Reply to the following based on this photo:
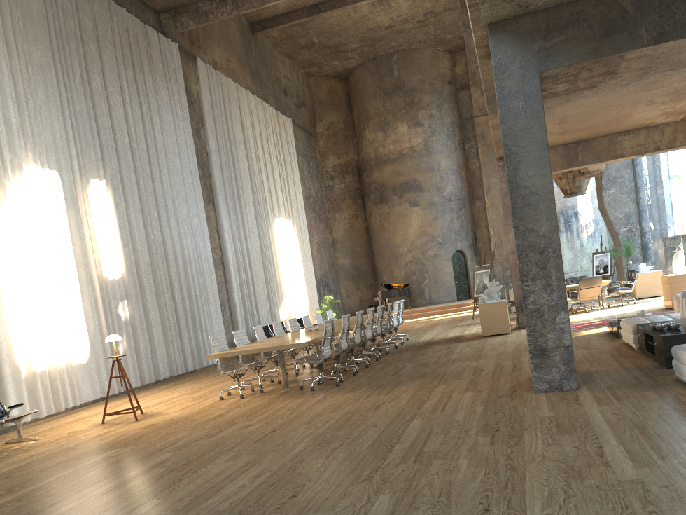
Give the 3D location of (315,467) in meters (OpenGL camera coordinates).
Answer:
(-0.22, -1.69, -4.80)

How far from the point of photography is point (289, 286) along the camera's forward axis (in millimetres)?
22359

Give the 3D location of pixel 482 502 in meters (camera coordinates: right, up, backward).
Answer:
(0.83, -1.44, -3.49)

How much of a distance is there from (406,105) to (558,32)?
22338 mm

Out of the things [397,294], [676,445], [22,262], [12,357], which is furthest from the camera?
[397,294]

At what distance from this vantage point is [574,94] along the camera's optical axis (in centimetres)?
986

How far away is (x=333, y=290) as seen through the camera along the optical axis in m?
28.2

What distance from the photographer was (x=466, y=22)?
21.4 meters

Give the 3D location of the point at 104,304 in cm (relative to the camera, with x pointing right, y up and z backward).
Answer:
(-478, -94, -1231)

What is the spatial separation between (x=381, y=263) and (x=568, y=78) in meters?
22.6

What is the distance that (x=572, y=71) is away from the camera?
21.9 feet

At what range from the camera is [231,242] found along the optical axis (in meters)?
18.4

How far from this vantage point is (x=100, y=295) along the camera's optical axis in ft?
39.9

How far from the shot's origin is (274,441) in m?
5.96

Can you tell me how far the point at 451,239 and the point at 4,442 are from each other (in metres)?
22.2

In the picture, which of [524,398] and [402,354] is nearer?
[524,398]

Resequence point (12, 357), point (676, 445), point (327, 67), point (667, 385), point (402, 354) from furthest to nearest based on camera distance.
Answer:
point (327, 67)
point (402, 354)
point (12, 357)
point (667, 385)
point (676, 445)

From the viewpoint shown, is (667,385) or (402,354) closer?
(667,385)

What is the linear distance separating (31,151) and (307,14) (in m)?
14.2

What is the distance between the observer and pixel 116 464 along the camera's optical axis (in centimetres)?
595

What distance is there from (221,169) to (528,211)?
1362cm

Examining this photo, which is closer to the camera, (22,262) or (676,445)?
(676,445)

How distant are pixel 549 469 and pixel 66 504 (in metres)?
3.75
